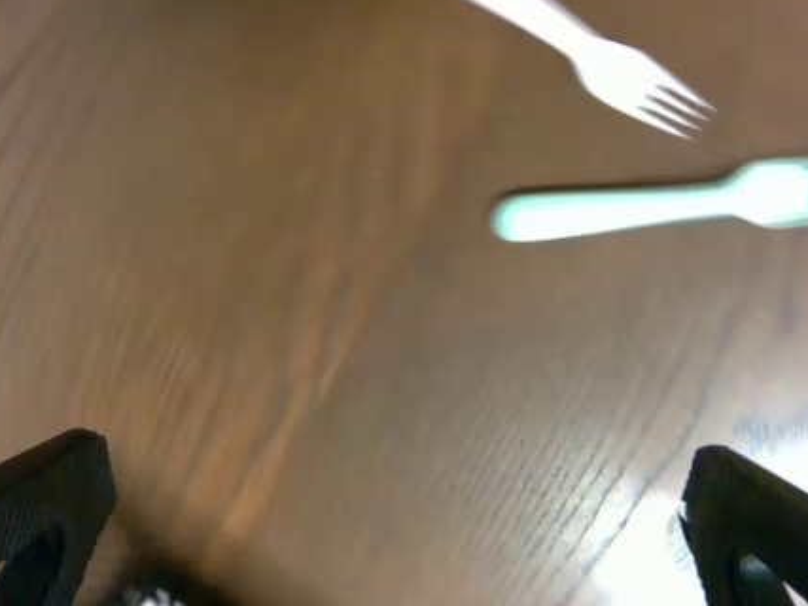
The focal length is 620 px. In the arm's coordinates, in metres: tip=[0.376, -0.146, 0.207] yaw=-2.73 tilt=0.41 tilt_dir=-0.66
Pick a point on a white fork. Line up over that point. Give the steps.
White fork: pixel (784, 192)
Going straight down, the gripper lands at: (483, 301)
Gap right in the image ≈ 0.134 m
Gap up in the image ≈ 0.054 m
Image right, in the arm's axes = (cos(yaw), sin(yaw)) = (cos(-2.73), sin(-2.73)) = (-0.916, -0.400)
Image up, in the arm's axes = (-sin(yaw), cos(yaw)) = (0.400, -0.916)
Move = gap right × image right + gap up × image up = 0.134 × (-0.916, -0.400) + 0.054 × (0.400, -0.916) = (-0.101, -0.103) m
Target = tip + move = (0.376, -0.146) + (-0.101, -0.103) = (0.275, -0.249) m
Distance to move = √((-0.101)² + (-0.103)²) = 0.144 m
Lined up before the move (within 0.02 m)? 0.144 ≥ 0.02, so no
